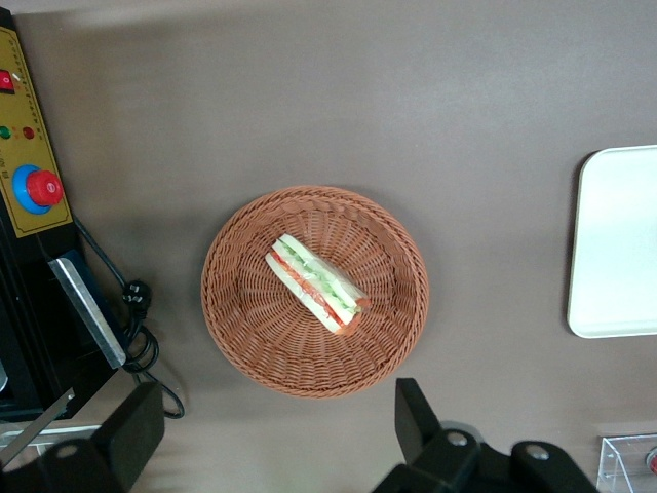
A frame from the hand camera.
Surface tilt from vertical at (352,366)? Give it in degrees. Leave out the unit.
39
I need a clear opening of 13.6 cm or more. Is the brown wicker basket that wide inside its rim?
Yep
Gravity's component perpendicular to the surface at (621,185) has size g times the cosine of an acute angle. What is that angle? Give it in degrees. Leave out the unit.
0
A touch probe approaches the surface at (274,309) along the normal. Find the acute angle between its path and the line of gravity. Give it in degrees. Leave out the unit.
3
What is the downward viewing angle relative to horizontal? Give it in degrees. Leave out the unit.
76
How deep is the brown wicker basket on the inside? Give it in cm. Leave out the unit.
4.4
